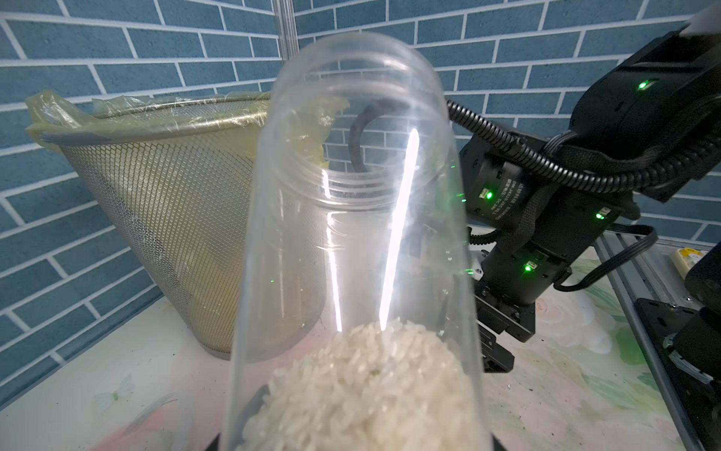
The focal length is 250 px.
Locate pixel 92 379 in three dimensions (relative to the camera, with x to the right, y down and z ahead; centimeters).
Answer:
(-34.8, 17.2, 33.6)

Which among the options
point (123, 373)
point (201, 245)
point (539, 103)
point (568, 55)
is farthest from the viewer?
point (539, 103)

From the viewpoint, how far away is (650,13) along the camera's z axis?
391mm

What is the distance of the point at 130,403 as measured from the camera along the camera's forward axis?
30.8 cm

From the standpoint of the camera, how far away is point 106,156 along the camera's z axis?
193 millimetres

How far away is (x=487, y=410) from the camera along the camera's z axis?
285 millimetres

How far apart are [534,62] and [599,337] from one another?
0.454 meters

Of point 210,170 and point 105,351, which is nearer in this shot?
point 210,170

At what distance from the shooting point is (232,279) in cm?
28.5

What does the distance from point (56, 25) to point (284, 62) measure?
42.7 centimetres

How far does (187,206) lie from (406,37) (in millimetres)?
562

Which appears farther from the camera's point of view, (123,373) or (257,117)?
(123,373)

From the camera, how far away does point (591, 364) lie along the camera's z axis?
32.2 cm

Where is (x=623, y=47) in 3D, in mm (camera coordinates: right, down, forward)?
(446, -299, 417)

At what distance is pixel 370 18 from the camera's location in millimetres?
558

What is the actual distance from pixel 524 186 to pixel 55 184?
55.2cm

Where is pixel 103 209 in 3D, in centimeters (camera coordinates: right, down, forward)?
(-23.3, -2.9, 23.6)

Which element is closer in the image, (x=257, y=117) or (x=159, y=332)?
(x=257, y=117)

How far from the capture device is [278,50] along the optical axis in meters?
0.636

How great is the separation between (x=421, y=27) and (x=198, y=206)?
0.562 m

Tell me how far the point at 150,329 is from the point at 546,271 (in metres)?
0.527

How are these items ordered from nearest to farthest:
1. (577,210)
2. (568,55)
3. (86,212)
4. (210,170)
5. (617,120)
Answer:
(617,120) < (577,210) < (210,170) < (86,212) < (568,55)

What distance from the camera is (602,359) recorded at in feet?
1.075
